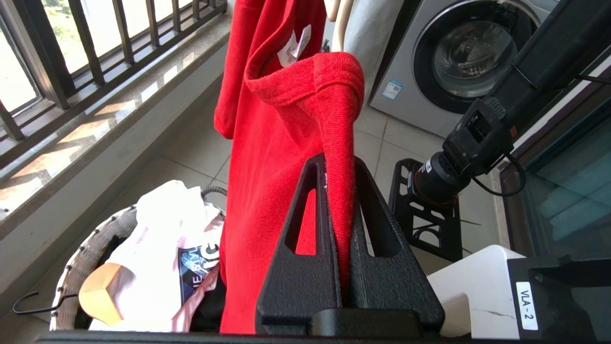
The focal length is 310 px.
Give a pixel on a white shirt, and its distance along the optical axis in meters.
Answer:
(162, 239), 0.646 meters

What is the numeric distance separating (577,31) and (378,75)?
3.927ft

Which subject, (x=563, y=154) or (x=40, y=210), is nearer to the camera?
(x=40, y=210)

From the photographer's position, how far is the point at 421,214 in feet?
2.020

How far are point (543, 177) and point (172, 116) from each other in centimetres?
163.7

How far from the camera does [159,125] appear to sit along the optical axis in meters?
1.097

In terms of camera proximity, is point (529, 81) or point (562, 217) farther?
point (562, 217)

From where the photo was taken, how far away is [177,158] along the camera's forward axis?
1.180 meters

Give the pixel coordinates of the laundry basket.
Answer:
(81,253)

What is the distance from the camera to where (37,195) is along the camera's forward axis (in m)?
0.717

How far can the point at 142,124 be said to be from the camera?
1002 millimetres

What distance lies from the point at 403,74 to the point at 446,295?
4.228 feet

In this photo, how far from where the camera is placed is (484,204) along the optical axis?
145.5cm

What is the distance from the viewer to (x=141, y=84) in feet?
3.288

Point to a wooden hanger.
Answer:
[100,294]

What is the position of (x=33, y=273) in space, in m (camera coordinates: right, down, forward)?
(-0.721, 0.255, 0.819)

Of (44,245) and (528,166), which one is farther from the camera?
(528,166)

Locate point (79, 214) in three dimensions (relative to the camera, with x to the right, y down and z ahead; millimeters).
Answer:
(-655, 108, 892)

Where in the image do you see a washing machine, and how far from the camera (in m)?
[458,53], 1.380 m

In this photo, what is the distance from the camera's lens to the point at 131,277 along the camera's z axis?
0.615 m

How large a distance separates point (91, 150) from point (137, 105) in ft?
0.652
